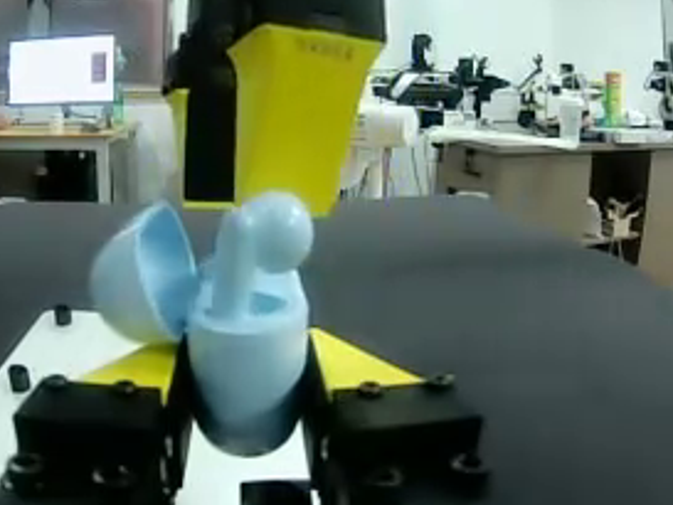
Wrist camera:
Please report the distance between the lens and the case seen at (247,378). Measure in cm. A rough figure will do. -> 10 cm
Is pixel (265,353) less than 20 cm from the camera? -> Yes
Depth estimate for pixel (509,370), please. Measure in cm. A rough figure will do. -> 29 cm
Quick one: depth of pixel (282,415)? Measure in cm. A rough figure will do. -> 11 cm
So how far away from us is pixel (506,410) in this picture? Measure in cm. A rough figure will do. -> 25 cm
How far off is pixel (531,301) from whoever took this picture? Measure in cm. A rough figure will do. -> 38 cm
